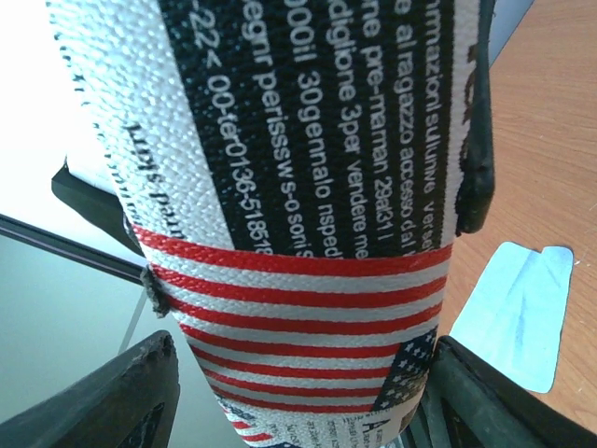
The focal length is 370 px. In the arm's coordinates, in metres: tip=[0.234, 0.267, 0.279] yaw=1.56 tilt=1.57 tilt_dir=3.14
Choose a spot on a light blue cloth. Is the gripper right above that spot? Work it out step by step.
Light blue cloth: at (510, 321)
Where the gripper would land: right of the image
Offset right in the image ≈ -0.061 m
Offset up in the image ≈ 0.206 m
Image right, in the arm's axes = (cos(yaw), sin(yaw)) = (cos(1.56), sin(1.56)) = (0.011, 1.000)
Image up, in the arm's axes = (-sin(yaw), cos(yaw)) = (-1.000, 0.011)
Move = offset right × image right + offset up × image up = -0.061 × (0.011, 1.000) + 0.206 × (-1.000, 0.011) = (-0.207, -0.059) m
New position = tip + move = (0.234, 0.267) + (-0.207, -0.059) = (0.027, 0.208) m
Length of the move = √((-0.207)² + (-0.059)²) = 0.215 m
Lined up (within 0.02 m)? 0.215 ≥ 0.02, so no
